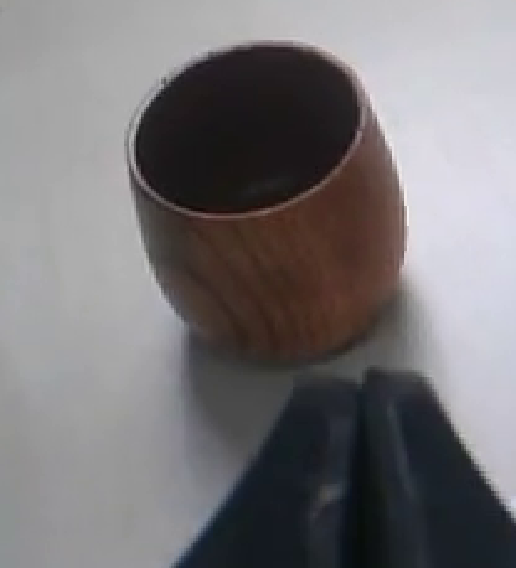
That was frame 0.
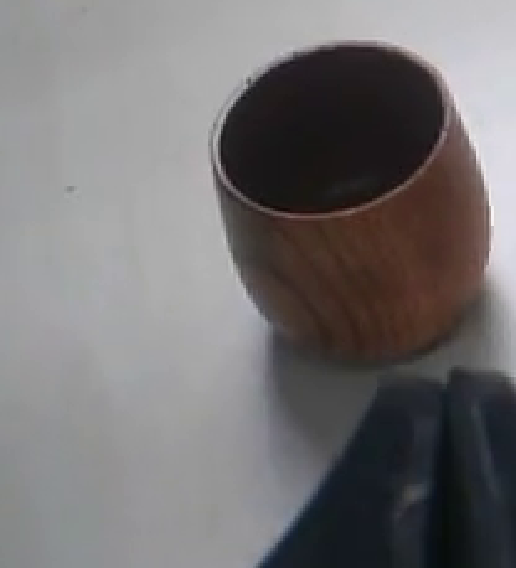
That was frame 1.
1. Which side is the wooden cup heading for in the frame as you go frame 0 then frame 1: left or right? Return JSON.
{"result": "right"}
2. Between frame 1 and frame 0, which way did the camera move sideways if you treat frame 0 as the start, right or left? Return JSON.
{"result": "left"}
